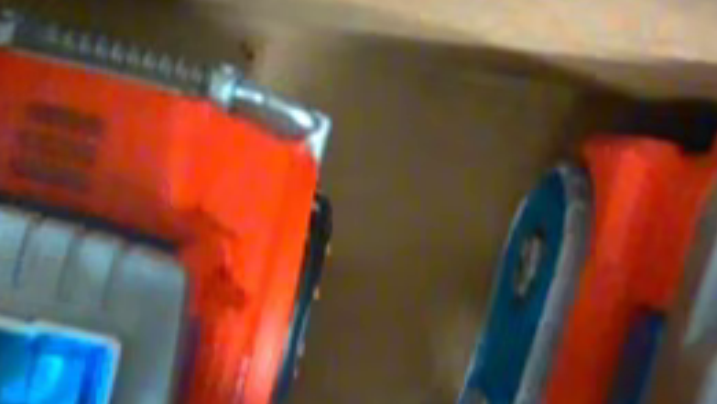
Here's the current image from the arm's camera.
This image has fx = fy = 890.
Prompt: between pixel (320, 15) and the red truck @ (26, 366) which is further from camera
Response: Pixel (320, 15) is the more distant one.

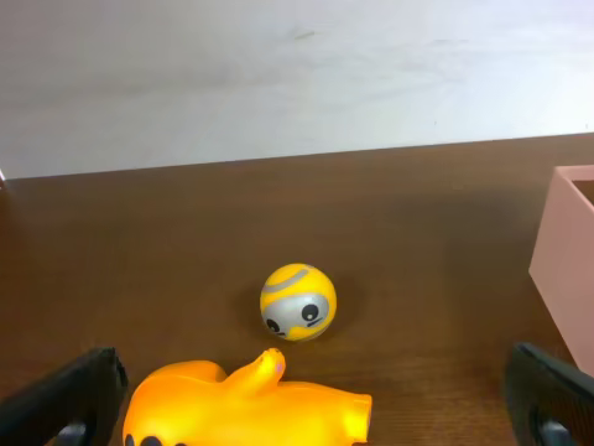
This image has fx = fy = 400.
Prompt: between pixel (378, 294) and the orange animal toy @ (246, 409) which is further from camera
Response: Pixel (378, 294) is the more distant one.

